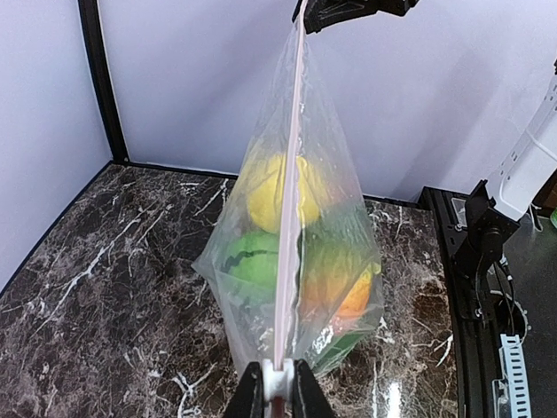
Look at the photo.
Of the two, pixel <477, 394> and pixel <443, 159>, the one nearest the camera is pixel <477, 394>.
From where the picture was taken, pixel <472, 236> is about three hundred sixty-eight millimetres away.
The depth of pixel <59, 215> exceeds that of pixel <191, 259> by seventy-eight millimetres.
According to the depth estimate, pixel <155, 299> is three hundred eighty-seven millimetres from the camera.
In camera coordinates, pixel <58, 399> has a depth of two hundred fifty-eight millimetres.
